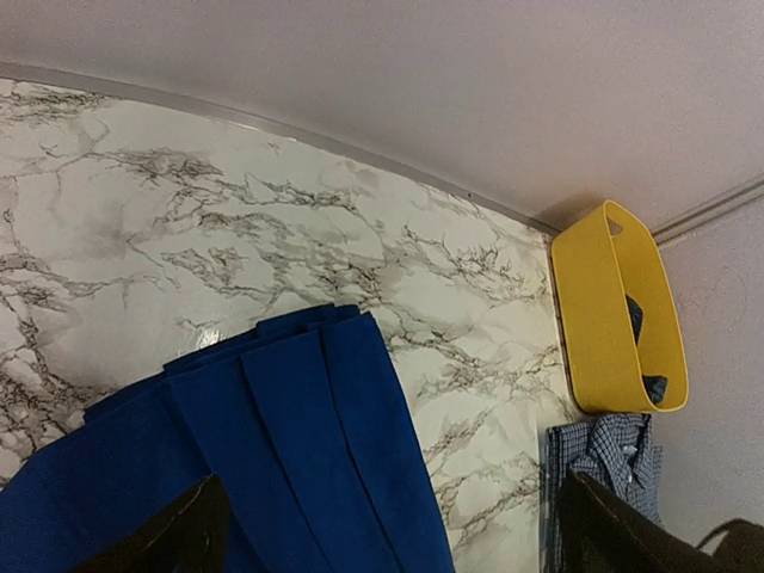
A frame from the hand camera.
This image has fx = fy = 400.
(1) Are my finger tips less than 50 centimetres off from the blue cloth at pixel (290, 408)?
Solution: Yes.
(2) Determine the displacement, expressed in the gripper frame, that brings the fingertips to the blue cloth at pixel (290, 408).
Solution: Left 7.5 centimetres, down 11.0 centimetres, forward 16.3 centimetres.
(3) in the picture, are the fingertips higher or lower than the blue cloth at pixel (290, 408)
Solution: Lower.
